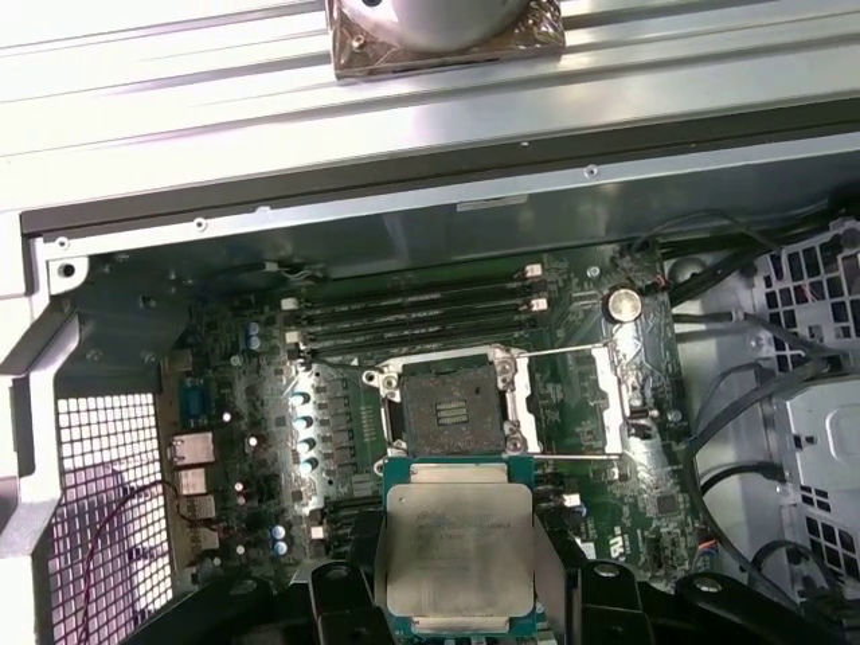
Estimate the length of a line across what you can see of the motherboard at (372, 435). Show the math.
True size ~ 30.4 cm
Edges: (169, 451), (685, 412)
Apparent size = sqrt((685 - 169)**2 + (451 - 412)**2) = 517 px
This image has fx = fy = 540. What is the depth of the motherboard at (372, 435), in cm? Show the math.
Depth = focal length * true size / apparent size = 540 * 30.4 / 517 = 31.8 cm
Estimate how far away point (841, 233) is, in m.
0.266
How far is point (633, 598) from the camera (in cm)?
10.2
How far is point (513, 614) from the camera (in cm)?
15.4
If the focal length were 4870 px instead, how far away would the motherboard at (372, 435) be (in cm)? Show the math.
Depth = focal length * true size / apparent size = 4870 * 30.4 / 517 = 286.4 cm
